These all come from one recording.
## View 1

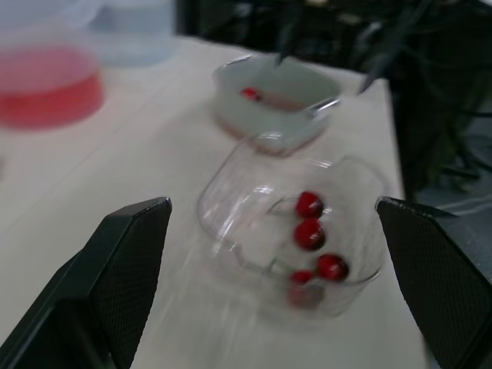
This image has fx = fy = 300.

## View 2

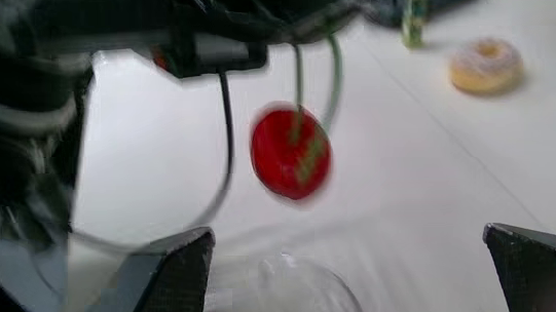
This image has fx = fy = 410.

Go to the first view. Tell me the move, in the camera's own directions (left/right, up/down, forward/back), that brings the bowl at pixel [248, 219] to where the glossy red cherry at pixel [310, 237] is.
right: 0.059 metres, then down: 0.014 metres, then back: 0.035 metres

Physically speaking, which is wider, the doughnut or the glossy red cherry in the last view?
the doughnut

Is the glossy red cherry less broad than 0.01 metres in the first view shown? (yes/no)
no

